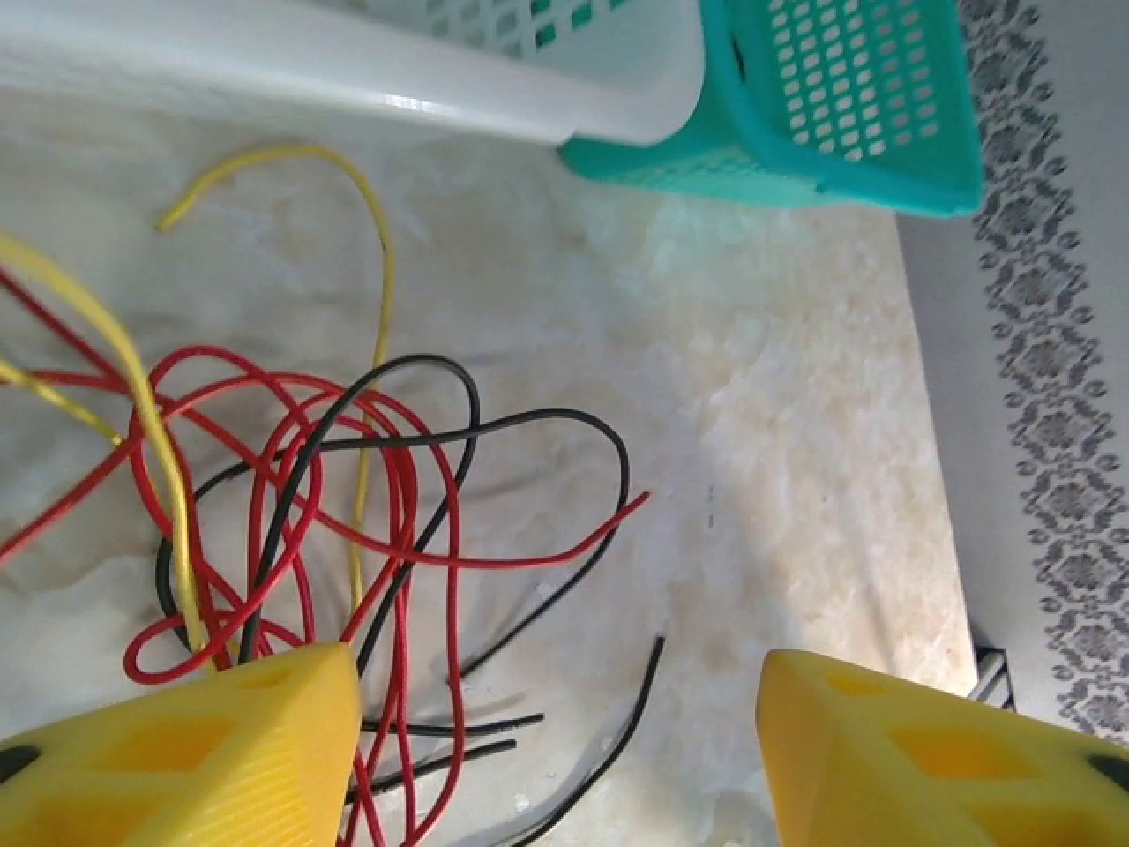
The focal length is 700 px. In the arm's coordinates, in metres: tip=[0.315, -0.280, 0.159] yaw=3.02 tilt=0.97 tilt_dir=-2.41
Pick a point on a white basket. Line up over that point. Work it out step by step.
White basket: at (456, 53)
Spot straight below the gripper: (244, 631)
Gap right in the image ≈ 0.000 m
Gap up in the image ≈ 0.118 m
Image right, in the arm's axes = (cos(yaw), sin(yaw)) = (cos(3.02), sin(3.02)) = (-0.993, 0.121)
Image up, in the arm's axes = (-sin(yaw), cos(yaw)) = (-0.121, -0.993)
Move = gap right · image right + gap up · image up = 0.000 · (-0.993, 0.121) + 0.118 · (-0.121, -0.993) = (-0.014, -0.117) m
Goal = tip + move = (0.315, -0.280) + (-0.014, -0.117) = (0.301, -0.397) m
Distance to move = √((-0.014)² + (-0.117)²) = 0.118 m
Lined up to begin with (within 0.02 m)? 0.118 ≥ 0.02, so no
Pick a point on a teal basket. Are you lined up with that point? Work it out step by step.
Teal basket: at (833, 97)
Spot straight below the gripper: (244, 631)
Gap right in the image ≈ 0.299 m
Gap up in the image ≈ 0.296 m
Image right, in the arm's axes = (cos(yaw), sin(yaw)) = (cos(3.02), sin(3.02)) = (-0.993, 0.121)
Image up, in the arm's axes = (-sin(yaw), cos(yaw)) = (-0.121, -0.993)
Move = gap right · image right + gap up · image up = 0.299 · (-0.993, 0.121) + 0.296 · (-0.121, -0.993) = (-0.333, -0.258) m
Goal = tip + move = (0.315, -0.280) + (-0.333, -0.258) = (-0.018, -0.538) m
Distance to move = √((-0.333)² + (-0.258)²) = 0.421 m
Lined up (within 0.02 m)? 0.421 ≥ 0.02, so no
